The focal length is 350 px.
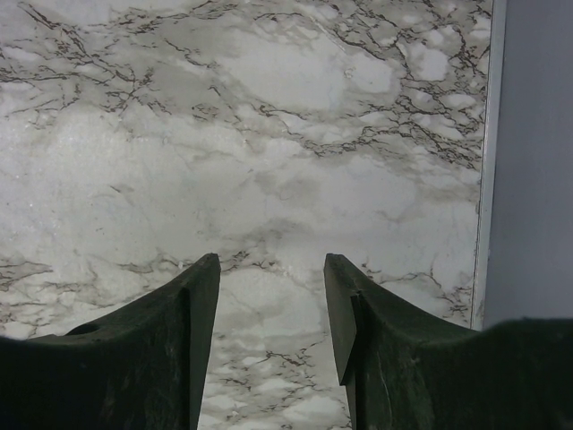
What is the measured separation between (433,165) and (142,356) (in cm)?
23.1

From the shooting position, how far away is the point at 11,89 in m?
0.20

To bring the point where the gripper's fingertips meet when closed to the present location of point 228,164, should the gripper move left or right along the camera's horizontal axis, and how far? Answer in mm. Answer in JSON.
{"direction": "left", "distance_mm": 31}

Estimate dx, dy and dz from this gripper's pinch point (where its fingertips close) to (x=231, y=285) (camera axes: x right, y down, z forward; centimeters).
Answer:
(-3.1, 2.8, 8.8)

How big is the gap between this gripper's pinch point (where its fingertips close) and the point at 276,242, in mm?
89

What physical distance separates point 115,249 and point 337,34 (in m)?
0.20

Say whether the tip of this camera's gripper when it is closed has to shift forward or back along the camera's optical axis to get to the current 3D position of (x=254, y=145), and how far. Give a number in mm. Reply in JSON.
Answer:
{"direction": "forward", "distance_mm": 78}

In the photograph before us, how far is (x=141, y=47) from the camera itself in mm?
209

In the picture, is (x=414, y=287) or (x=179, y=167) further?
(x=414, y=287)

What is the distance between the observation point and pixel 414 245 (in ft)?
0.83

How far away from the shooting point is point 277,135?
22.9 centimetres

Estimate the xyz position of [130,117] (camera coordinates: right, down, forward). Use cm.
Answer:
(-9.6, -6.0, 21.4)

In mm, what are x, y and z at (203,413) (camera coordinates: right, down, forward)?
(-60, 139, 247)

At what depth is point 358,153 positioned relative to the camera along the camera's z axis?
23.9 centimetres

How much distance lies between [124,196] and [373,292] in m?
0.18

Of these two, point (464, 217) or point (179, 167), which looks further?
point (464, 217)

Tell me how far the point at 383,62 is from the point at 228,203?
0.14m

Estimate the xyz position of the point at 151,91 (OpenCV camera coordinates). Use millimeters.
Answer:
(-83, -76, 214)

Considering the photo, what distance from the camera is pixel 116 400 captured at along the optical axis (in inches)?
2.37

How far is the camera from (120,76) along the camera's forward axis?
0.689 ft

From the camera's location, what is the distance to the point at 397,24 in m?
0.23

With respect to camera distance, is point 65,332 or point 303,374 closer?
point 65,332

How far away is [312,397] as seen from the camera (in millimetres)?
258

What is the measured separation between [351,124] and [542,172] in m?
0.14

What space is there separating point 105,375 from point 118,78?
0.20 metres
